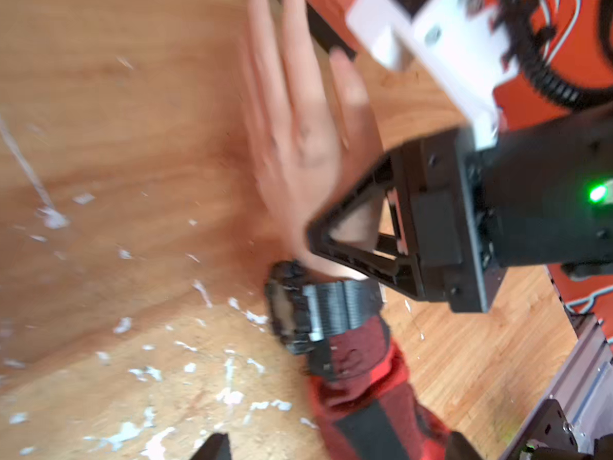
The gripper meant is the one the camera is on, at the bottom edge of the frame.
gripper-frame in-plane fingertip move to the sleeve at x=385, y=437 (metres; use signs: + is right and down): (0.032, 0.105)
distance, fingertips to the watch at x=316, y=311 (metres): 0.111
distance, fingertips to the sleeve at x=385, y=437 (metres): 0.136
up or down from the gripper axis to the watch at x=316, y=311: down
